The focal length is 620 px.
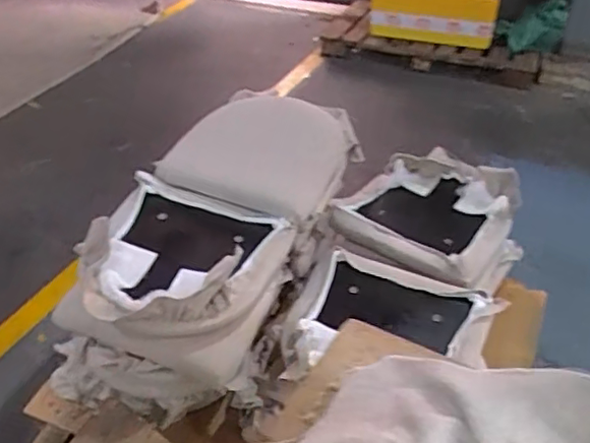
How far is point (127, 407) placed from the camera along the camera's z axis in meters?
1.434

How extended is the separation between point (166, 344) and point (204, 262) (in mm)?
217

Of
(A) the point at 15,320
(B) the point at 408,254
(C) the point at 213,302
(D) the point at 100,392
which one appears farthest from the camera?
(A) the point at 15,320

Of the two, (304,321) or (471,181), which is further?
(471,181)

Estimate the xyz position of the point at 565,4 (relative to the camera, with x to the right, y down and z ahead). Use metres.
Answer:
(1.123, -0.903, 2.571)

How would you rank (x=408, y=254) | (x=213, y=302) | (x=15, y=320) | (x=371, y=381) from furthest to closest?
(x=15, y=320), (x=408, y=254), (x=213, y=302), (x=371, y=381)

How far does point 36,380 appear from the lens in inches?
72.01

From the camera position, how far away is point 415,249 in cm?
170.9

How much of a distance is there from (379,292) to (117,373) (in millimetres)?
679

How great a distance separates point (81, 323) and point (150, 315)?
0.182m

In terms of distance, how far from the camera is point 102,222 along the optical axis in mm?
1372

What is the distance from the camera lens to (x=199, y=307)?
1296mm

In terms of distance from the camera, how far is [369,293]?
63.26 inches

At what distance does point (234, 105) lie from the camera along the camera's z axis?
184.6 cm

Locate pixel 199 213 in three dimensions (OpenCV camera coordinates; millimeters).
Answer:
(-255, -20, 1658)

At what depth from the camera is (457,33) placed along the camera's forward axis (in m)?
2.646

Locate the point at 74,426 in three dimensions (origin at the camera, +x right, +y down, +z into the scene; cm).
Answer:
(-55.9, 52.0, 156.9)

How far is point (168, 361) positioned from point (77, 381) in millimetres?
350

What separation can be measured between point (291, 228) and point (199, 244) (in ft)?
0.777

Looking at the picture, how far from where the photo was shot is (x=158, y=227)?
5.331 ft

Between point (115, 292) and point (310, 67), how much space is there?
1730mm

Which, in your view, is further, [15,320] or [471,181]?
[15,320]

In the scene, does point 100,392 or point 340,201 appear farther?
point 340,201
